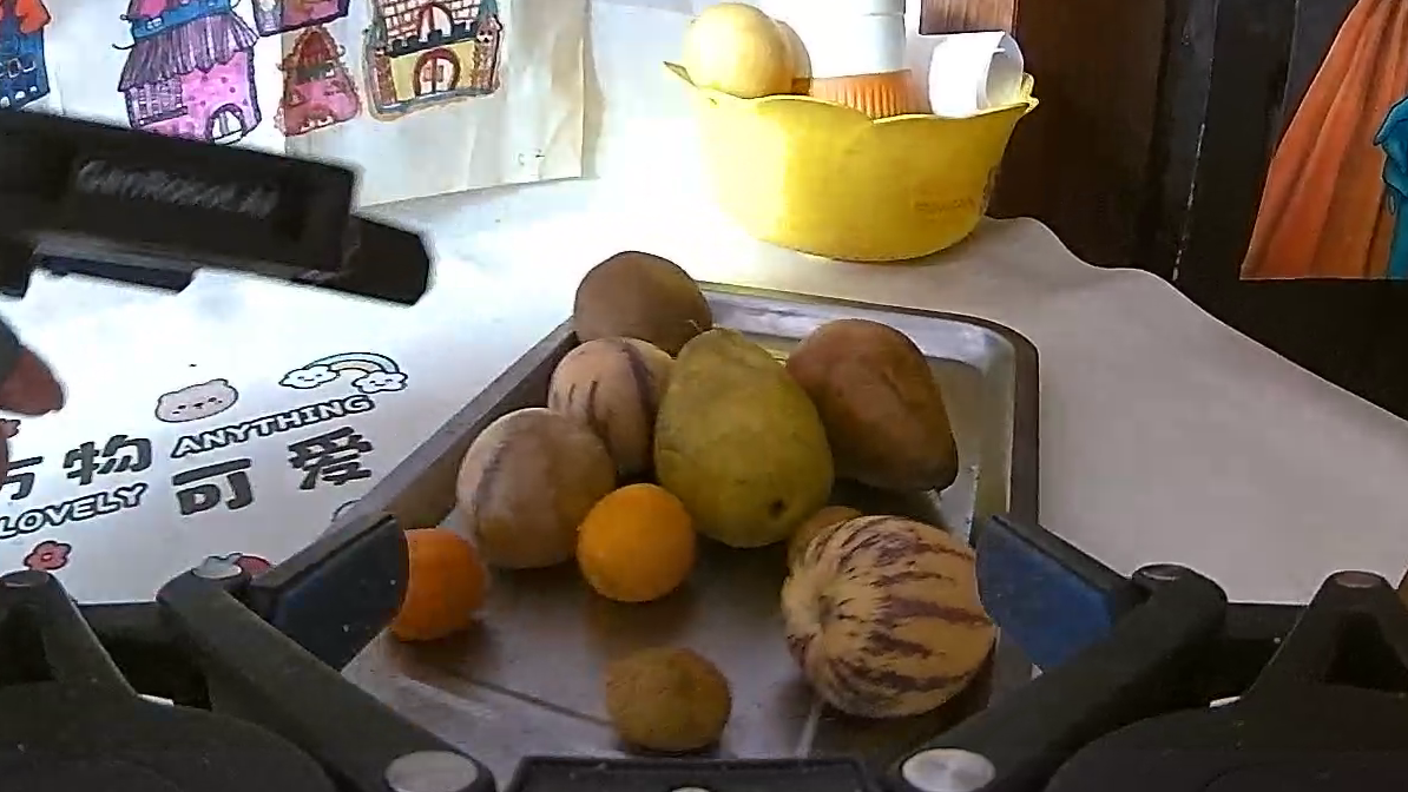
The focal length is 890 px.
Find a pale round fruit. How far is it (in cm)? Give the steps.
Location: (738, 47)
Opposite edges: (685, 46), (790, 55)
Size in pixels = sqrt((790 - 685)^2 + (55 - 46)^2) = 105 px
Physical size ≈ 5.4 cm
Depth = focal length * physical size / size in pixels = 890 * 5.4 / 105 = 45.8 cm
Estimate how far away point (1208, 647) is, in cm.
7.3
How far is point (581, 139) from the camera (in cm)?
54.3
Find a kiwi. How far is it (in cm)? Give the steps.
Location: (642, 301)
Opposite edges: (576, 292), (710, 310)
Size in pixels = sqrt((710 - 576)^2 + (310 - 292)^2) = 135 px
Physical size ≈ 5.6 cm
Depth = focal length * physical size / size in pixels = 890 * 5.6 / 135 = 36.9 cm
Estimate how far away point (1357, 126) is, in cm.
66.3
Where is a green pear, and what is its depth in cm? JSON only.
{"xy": [742, 440], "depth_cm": 25.3}
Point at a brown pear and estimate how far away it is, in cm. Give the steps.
Location: (877, 398)
Opposite edges: (837, 319), (919, 496)
Size in pixels = sqrt((919 - 837)^2 + (496 - 319)^2) = 195 px
Physical size ≈ 6.5 cm
Depth = focal length * physical size / size in pixels = 890 * 6.5 / 195 = 29.7 cm
